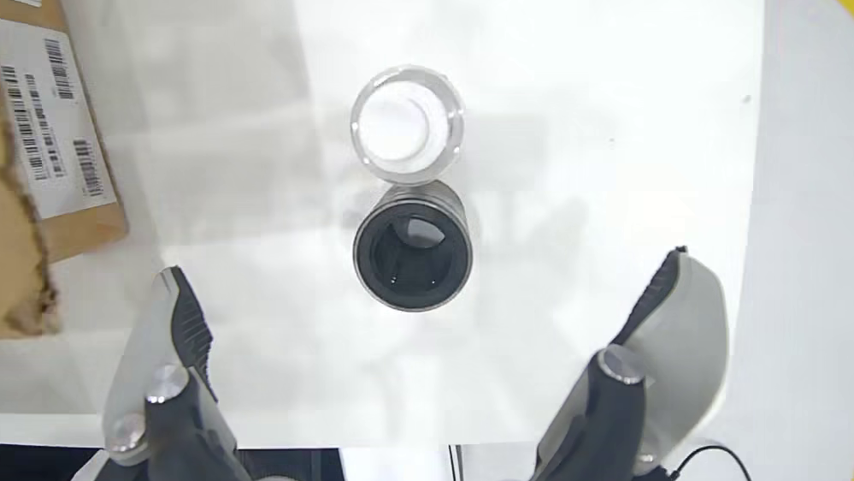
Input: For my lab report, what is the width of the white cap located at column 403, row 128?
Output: 1.0 in
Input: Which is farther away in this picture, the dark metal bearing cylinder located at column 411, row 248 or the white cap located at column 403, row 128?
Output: the dark metal bearing cylinder
